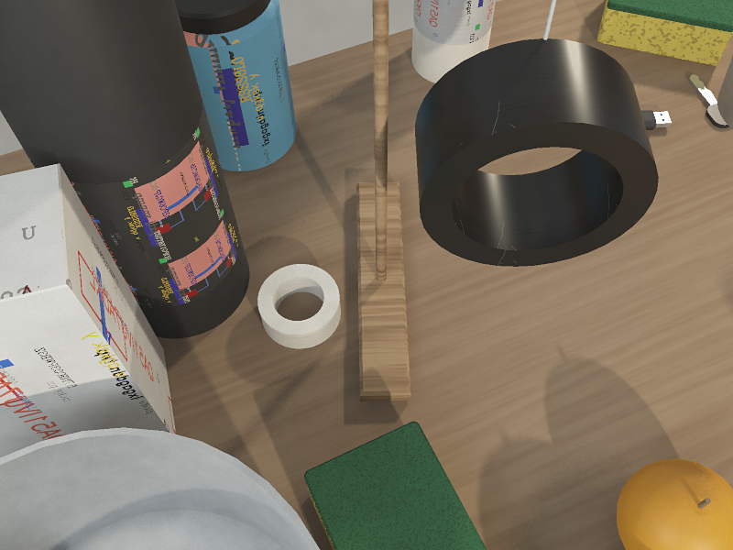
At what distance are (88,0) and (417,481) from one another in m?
0.267

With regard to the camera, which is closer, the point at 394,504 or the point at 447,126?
the point at 447,126

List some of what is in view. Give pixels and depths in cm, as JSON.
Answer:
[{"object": "box", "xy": [69, 323], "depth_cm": 30.5}, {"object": "key", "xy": [709, 101], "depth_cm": 56.9}]

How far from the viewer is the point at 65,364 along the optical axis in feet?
1.083

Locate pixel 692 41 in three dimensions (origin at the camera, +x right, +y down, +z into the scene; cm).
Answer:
(25.3, -18.1, 58.0)

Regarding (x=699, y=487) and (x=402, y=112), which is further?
(x=402, y=112)

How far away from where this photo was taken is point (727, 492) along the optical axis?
364mm

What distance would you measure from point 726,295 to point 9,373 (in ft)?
1.376

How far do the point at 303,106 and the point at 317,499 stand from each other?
12.40 inches

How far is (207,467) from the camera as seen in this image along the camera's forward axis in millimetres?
338

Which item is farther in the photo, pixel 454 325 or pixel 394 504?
pixel 454 325

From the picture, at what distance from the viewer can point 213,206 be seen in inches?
15.86

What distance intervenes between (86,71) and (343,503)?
9.25 inches

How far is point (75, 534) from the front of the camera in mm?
397

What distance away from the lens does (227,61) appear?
0.452m

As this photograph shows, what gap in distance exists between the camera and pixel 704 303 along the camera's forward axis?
0.480m

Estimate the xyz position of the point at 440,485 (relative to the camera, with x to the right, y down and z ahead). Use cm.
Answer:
(3.8, 10.8, 38.3)

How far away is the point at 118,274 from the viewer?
0.385 meters
